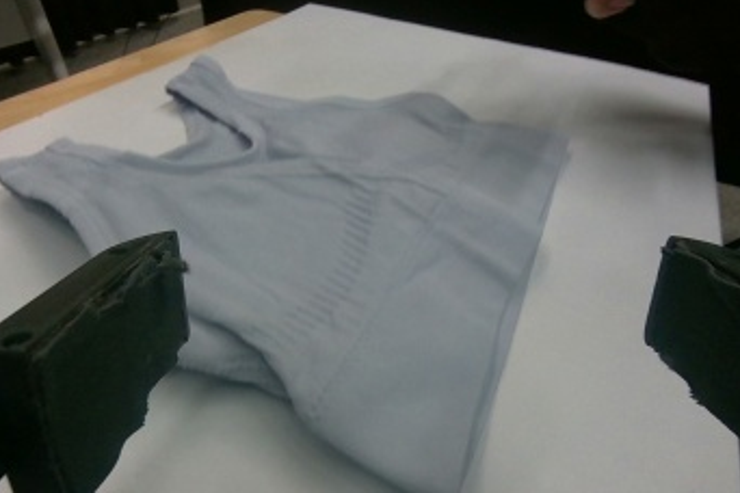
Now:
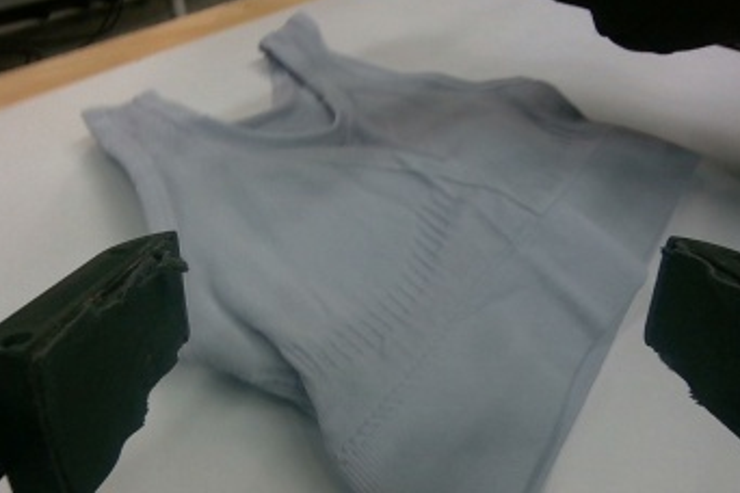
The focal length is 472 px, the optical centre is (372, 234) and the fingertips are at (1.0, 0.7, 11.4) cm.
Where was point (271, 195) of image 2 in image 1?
[207, 210]
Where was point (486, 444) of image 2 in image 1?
[435, 384]
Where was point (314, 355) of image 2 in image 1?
[274, 334]
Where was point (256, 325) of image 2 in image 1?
[214, 319]
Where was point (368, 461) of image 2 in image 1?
[338, 413]
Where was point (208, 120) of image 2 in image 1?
[132, 155]
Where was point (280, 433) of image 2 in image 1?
[252, 417]
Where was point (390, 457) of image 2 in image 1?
[356, 406]
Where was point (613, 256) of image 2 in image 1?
[512, 221]
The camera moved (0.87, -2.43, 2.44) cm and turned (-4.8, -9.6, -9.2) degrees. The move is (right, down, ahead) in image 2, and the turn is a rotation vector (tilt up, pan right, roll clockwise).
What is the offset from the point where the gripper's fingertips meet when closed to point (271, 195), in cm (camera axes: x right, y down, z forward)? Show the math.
Match in image 1: (207, 210)
Lens distortion: small
Corrected for the turn = (207, 210) rotated by (4.8, 9.6, 9.2) degrees = (299, 153)
Parallax in y = 153 − 195 = -42 px
Pixels from centre = 153 − 234 = -81 px
Depth = (focal length × move down − pixels from centre × move ahead) ÷ parallax = (472 × (-2.43) − (-81) × 2.44) ÷ (-42) = (-1146.96 − (-197.64)) ÷ (-42) = -949.32 ÷ (-42) = 22.6 cm
Right of the camera = (x − centre x) × depth ÷ focal length = (271 − 372) × 22.6 ÷ 472 = -4.8 cm
Down from the camera = (y − centre y) × depth ÷ focal length = (195 − 234) × 22.6 ÷ 472 = -1.9 cm
From the fingertips = (right, down, depth) − fingertips = (-4.8, -1.9, 22.6) − (1.0, 0.7, 11.4) = (-5.8, -2.6, 11.2) cm
Is that point where the fingertips would close? no
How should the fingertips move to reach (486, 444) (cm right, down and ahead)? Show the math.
Match in image 1: (435, 384)
Lens distortion: small
Corrected for the turn = (435, 384) rotated by (4.8, 9.6, 9.2) degrees = (493, 360)
Parallax in y = 360 − 444 = -84 px
Pixels from centre = 360 − 234 = 126 px
Depth = (focal length × move down − pixels from centre × move ahead) ÷ parallax = (472 × (-2.43) − 126 × 2.44) ÷ (-84) = (-1146.96 − 307.44) ÷ (-84) = -1454.4 ÷ (-84) = 17.3 cm
Right of the camera = (x − centre x) × depth ÷ focal length = (486 − 372) × 17.3 ÷ 472 = 4.2 cm
Down from the camera = (y − centre y) × depth ÷ focal length = (444 − 234) × 17.3 ÷ 472 = 7.7 cm
From the fingertips = (right, down, depth) − fingertips = (4.2, 7.7, 17.3) − (1.0, 0.7, 11.4) = (3.2, 7.0, 5.9) cm
Is that point where the fingertips would close? no
